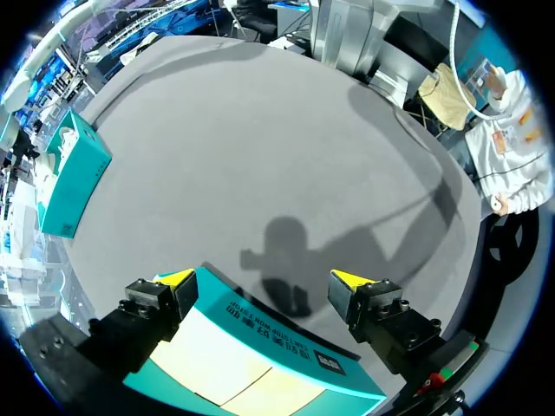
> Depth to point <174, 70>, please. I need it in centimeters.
43 centimeters
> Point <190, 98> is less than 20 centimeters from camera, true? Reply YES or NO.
NO
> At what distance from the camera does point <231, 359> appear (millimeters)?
188 millimeters
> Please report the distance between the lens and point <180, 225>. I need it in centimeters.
32 centimeters
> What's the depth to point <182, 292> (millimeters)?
80 millimeters
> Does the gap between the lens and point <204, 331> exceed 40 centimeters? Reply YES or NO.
NO
